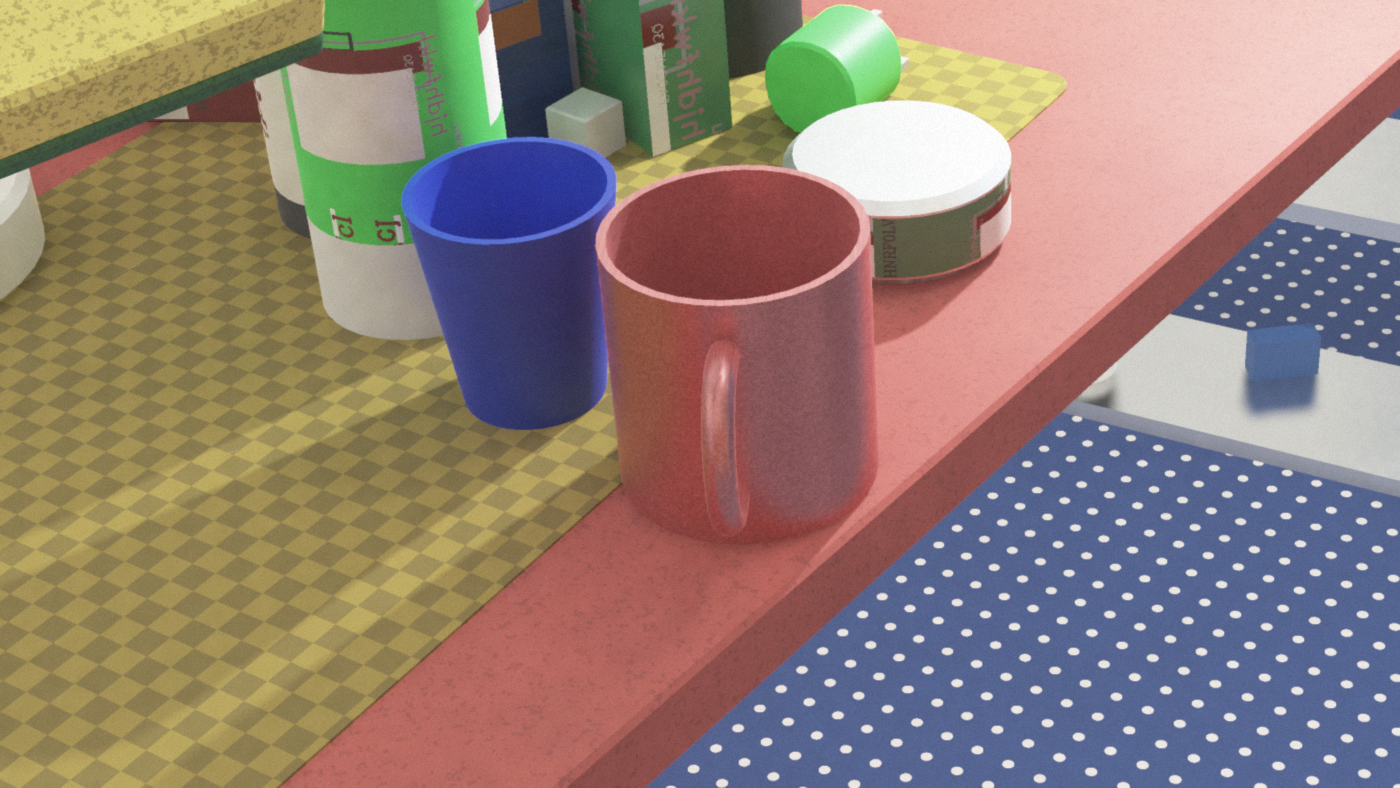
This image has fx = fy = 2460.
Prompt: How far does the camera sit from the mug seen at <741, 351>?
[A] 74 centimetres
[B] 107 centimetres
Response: [A]

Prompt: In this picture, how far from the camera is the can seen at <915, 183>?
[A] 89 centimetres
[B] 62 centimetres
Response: [A]

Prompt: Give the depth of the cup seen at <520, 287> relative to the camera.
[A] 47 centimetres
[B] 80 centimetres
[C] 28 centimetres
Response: [B]

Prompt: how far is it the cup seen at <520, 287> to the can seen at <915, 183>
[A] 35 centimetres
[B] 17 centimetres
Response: [B]

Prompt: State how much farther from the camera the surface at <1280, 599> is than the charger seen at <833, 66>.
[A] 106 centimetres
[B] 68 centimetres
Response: [A]

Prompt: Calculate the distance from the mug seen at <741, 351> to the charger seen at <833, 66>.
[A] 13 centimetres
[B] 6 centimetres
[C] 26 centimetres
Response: [C]

